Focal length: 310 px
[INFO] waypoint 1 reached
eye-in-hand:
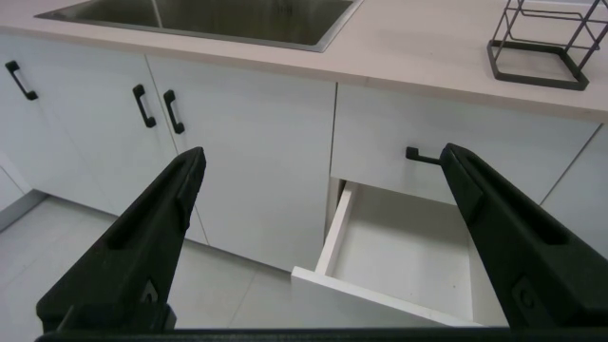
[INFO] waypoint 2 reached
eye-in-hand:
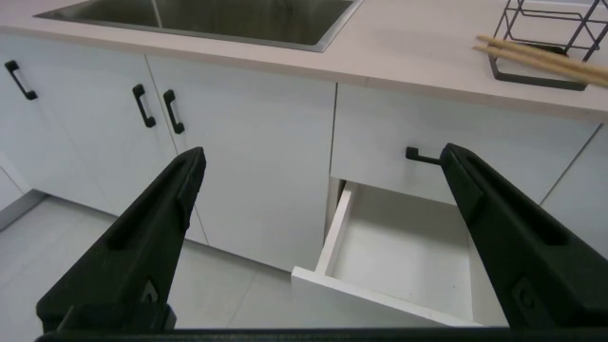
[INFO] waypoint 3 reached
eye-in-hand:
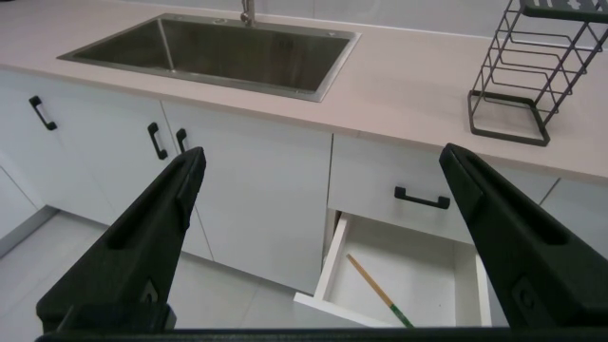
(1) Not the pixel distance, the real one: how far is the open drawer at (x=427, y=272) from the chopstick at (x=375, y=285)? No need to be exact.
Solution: Approx. 14 centimetres
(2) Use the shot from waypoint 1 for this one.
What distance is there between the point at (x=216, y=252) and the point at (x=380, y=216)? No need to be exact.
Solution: Approx. 60 centimetres
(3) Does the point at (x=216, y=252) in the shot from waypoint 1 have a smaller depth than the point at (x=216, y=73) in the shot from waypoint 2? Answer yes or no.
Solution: No
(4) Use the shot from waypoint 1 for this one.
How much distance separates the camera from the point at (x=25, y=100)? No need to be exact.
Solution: Approx. 82 centimetres
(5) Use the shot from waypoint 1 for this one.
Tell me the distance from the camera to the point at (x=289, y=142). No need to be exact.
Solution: Approx. 62 centimetres
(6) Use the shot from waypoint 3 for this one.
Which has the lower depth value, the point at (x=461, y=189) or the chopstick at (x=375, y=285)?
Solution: The point at (x=461, y=189)
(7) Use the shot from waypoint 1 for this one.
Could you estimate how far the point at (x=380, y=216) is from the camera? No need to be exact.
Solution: Approx. 78 centimetres
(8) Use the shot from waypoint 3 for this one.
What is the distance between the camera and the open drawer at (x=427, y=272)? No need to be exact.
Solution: Approx. 78 centimetres
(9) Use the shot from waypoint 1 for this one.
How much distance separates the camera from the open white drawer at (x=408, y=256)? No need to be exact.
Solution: Approx. 70 centimetres
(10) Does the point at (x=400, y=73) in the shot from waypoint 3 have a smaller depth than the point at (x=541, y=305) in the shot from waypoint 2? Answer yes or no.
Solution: No
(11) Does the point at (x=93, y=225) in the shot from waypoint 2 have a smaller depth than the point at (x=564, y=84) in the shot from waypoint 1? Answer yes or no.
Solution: No
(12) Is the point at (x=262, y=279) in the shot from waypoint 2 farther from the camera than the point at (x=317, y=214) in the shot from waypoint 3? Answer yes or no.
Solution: Yes
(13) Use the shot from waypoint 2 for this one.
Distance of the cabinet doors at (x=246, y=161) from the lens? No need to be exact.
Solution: Approx. 69 centimetres
